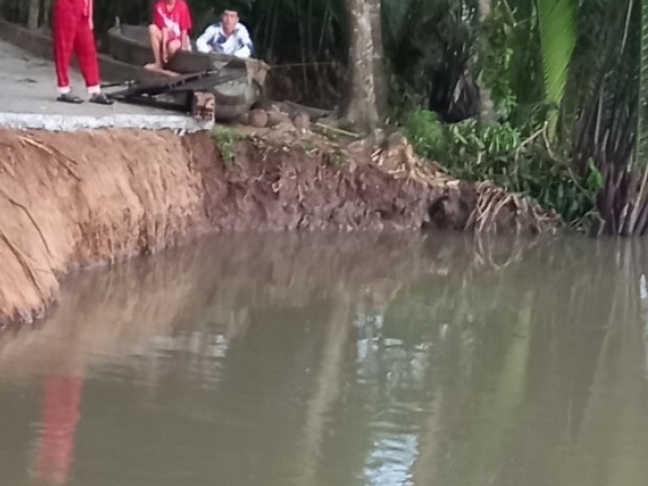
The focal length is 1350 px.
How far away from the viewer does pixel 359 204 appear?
10906mm

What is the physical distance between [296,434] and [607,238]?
580cm

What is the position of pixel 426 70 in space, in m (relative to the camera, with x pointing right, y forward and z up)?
(1.01, 13.33, 1.70)

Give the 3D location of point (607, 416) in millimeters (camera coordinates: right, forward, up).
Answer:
(1448, 6977, -888)

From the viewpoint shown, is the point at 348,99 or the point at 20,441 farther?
the point at 348,99

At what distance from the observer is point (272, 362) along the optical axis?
291 inches

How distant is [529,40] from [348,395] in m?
5.08

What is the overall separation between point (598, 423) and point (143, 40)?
660cm

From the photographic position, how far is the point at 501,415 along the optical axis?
22.3 ft

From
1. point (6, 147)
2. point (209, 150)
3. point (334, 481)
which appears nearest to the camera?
point (334, 481)

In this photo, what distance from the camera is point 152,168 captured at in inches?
375

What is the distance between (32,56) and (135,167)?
3315mm

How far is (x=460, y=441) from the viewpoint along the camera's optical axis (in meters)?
6.36

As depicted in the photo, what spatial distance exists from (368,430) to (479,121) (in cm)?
558

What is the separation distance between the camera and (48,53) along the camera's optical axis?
12.2 metres

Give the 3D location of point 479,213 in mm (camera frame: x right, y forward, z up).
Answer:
(1268, 11105, 244)

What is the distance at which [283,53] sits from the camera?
534 inches

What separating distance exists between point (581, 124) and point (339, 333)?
4364 millimetres

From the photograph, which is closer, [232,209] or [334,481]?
[334,481]

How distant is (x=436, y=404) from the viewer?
6.88 m

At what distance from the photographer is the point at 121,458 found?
5.77 meters

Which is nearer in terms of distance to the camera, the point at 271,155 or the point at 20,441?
the point at 20,441

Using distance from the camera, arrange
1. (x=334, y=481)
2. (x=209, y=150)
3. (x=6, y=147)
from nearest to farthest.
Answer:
(x=334, y=481) < (x=6, y=147) < (x=209, y=150)
